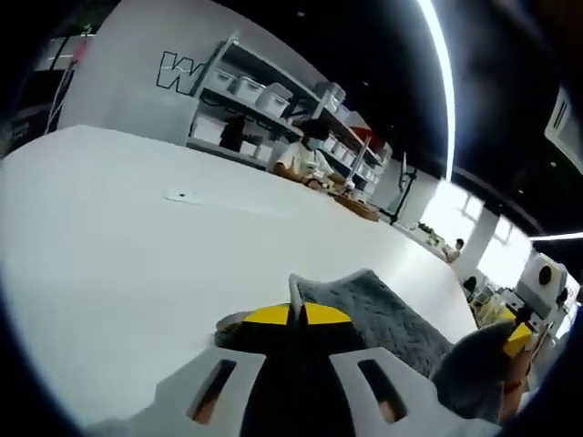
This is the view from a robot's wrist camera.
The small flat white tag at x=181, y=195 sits 29 cm from the camera.
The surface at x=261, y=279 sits 20 cm from the camera.
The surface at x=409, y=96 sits 224 cm from the camera.
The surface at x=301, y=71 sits 244 cm from the camera.
